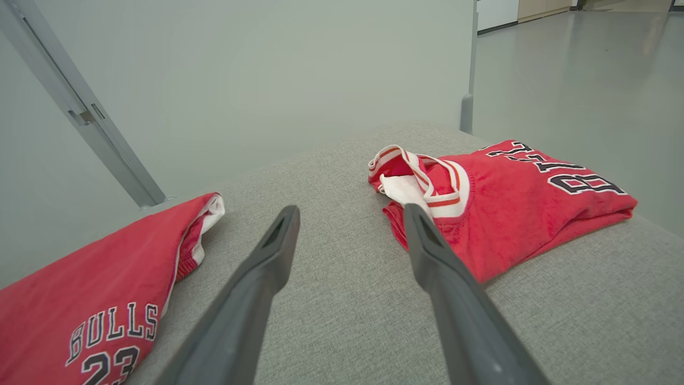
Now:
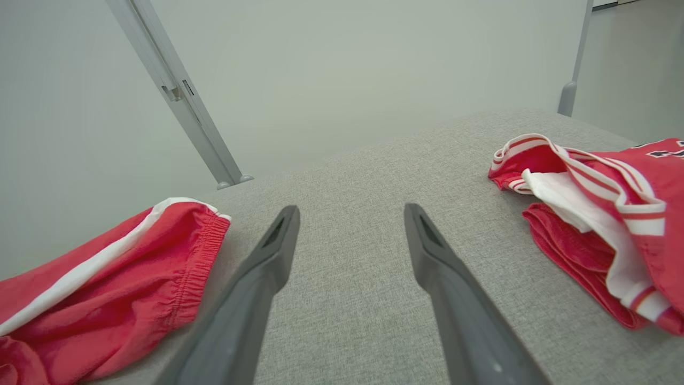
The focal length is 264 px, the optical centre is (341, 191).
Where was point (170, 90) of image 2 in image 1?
[78, 114]
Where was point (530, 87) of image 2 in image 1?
[434, 100]
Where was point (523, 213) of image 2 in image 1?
[383, 209]
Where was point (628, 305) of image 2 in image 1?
hidden
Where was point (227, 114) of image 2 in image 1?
[143, 135]
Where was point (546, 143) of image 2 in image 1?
[401, 152]
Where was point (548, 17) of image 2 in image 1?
[440, 40]
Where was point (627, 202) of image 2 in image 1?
[434, 194]
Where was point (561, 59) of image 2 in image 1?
[456, 75]
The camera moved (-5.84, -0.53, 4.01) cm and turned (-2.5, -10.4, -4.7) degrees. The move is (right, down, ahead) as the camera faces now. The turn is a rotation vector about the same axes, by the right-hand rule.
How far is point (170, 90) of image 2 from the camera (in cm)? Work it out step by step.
Same point in image 1: (78, 114)
Lens distortion: too large to triangulate
Estimated depth ≈ 58.2 cm
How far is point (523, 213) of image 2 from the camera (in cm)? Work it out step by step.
Same point in image 1: (383, 209)
Lens distortion: small
Corrected for the turn = (383, 209) rotated by (2.5, 10.4, 4.7) degrees = (433, 204)
Shift in x = 433 - 523 = -90 px
Pixels from centre = 433 - 341 = 92 px
Depth = (focal length × move right - pixels from centre × move ahead) / shift = (264 × (-5.84) - 92 × 4.01) / (-90) = (-1541.76 - 368.92) / (-90) = -1910.68 / (-90) = 21.2 cm
